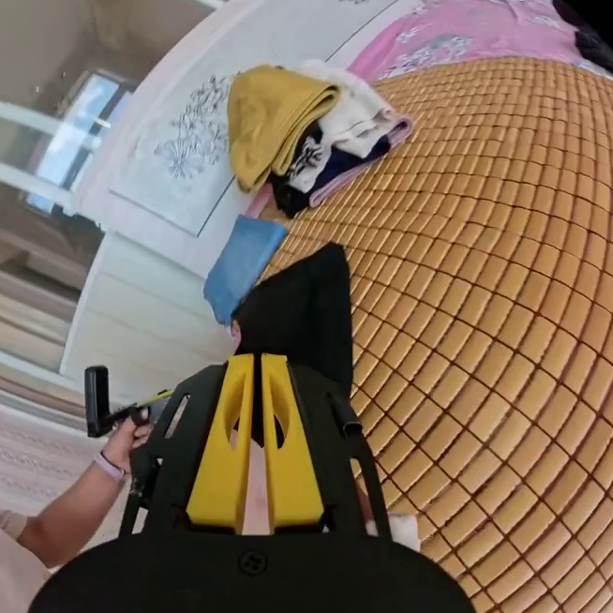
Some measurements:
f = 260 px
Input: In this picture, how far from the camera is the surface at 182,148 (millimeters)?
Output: Maybe 708 mm.
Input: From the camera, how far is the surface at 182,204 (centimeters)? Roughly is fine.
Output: Close to 77 cm.
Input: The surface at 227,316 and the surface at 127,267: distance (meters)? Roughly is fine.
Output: approx 0.62 m
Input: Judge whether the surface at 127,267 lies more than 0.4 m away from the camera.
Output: Yes.
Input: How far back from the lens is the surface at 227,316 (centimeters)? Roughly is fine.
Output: 62 cm.
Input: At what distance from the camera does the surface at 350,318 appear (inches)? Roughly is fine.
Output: Depth: 14 in.
